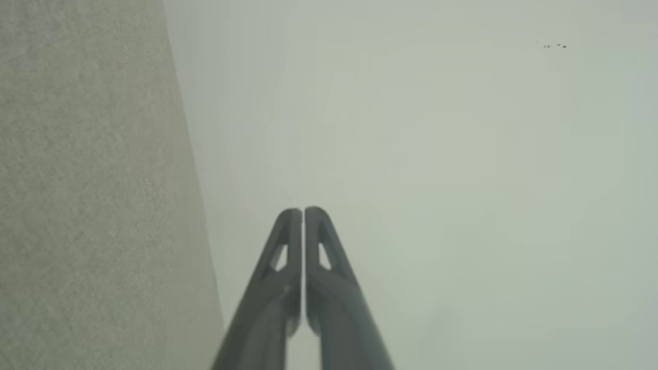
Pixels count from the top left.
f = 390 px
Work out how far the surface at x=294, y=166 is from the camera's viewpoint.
Close to 685 millimeters.
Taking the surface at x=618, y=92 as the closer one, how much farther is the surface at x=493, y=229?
Looks like 137 millimeters.
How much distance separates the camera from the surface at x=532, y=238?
The camera is 738 millimeters from the surface at x=532, y=238.
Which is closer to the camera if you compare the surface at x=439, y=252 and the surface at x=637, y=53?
It's the surface at x=637, y=53.
